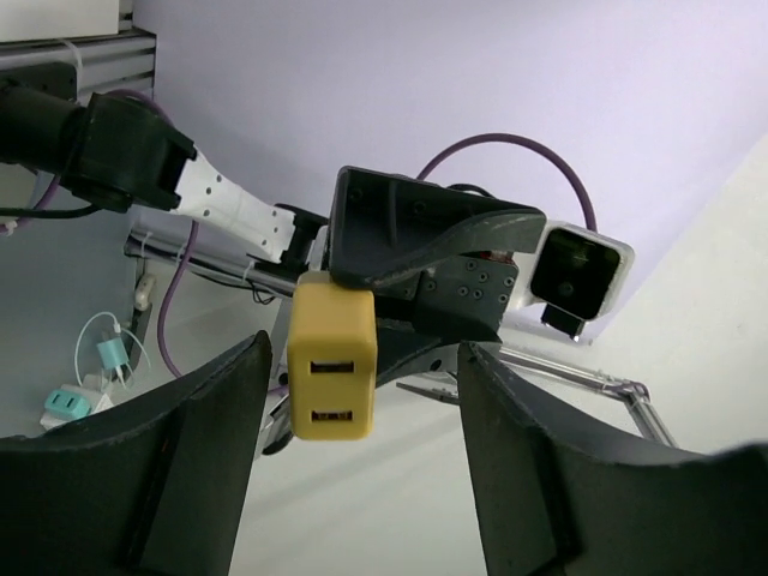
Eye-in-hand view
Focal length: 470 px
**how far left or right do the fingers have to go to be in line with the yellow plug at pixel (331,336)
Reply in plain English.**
0.3 inches left or so.

